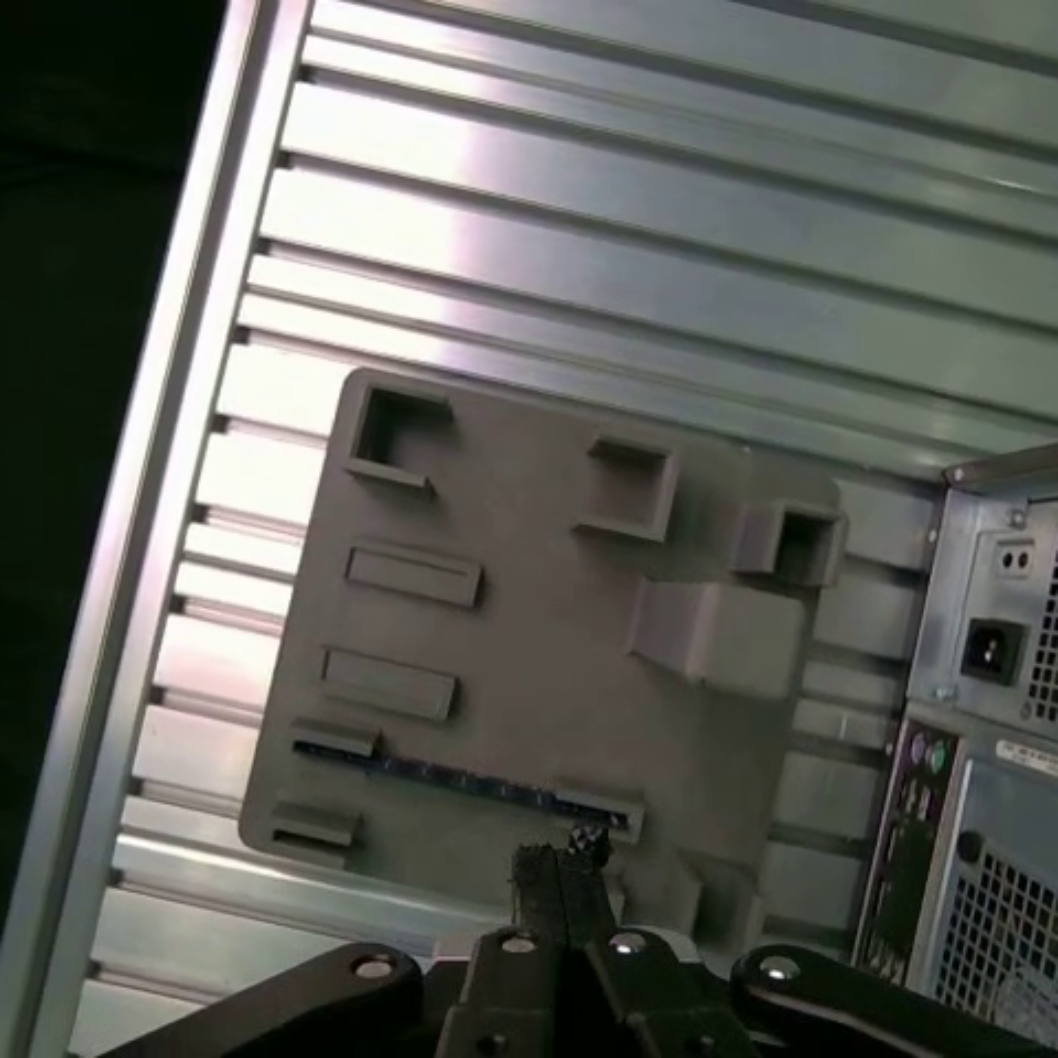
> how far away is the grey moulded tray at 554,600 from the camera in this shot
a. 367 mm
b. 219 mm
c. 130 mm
a
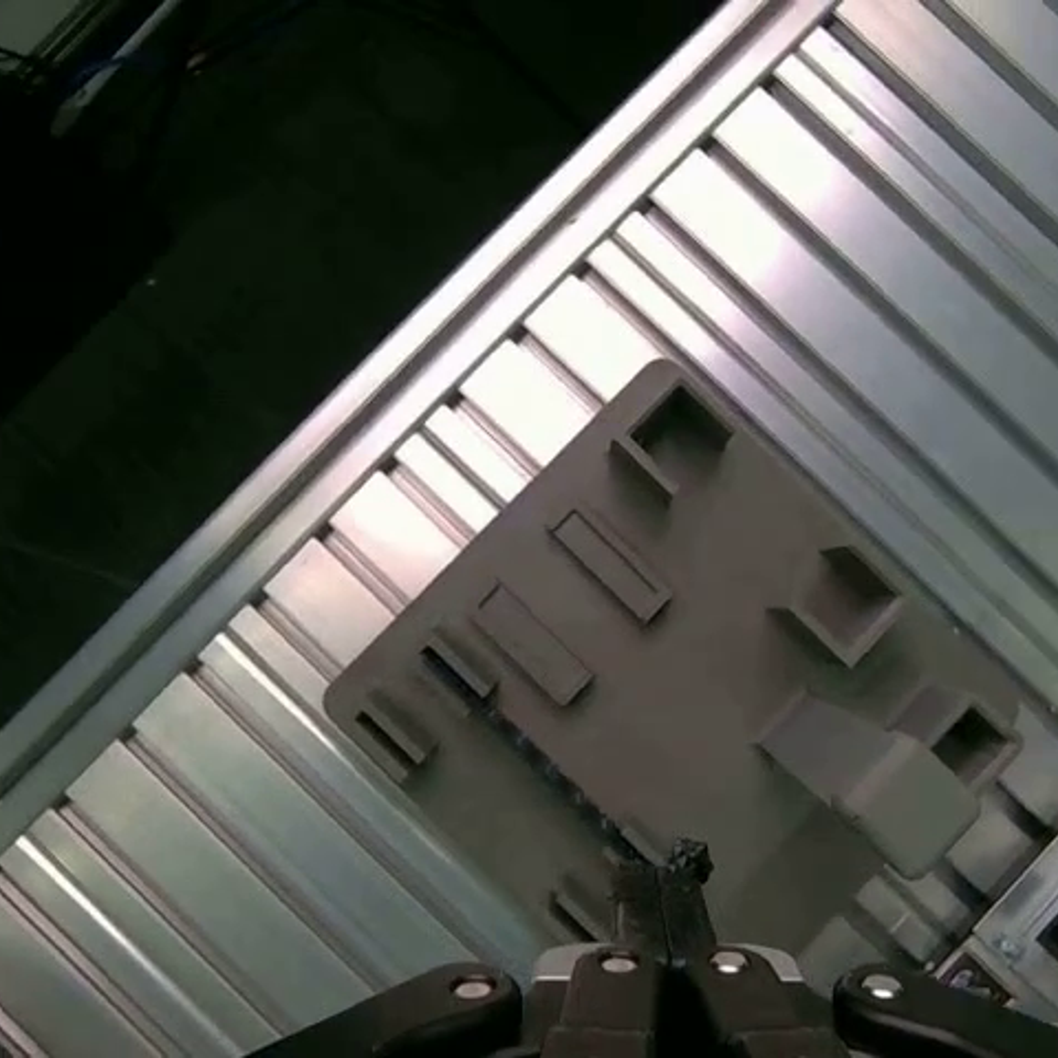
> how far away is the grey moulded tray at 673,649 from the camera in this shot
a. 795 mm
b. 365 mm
b
